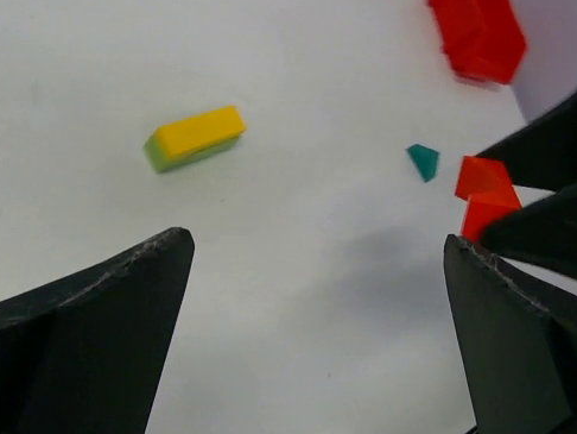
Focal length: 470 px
### Suppose a cable pulls the teal wedge and the yellow-green bar toward the lens at the same speed. Does the teal wedge arrive first?
no

### Cutting a strip off one side of this photo to lose the teal wedge but keep the yellow-green bar, which side should I cut, left or right?
right

### Suppose one were moved onto the camera's line of sight to the other, both keeping their distances. Which of the yellow-green bar or the teal wedge would do the blocking?
the yellow-green bar

### A speaker who always confuses left and right asks for 'the left one' of the yellow-green bar and the teal wedge in this picture. Which do they actually want, the teal wedge or the yellow-green bar?
the teal wedge

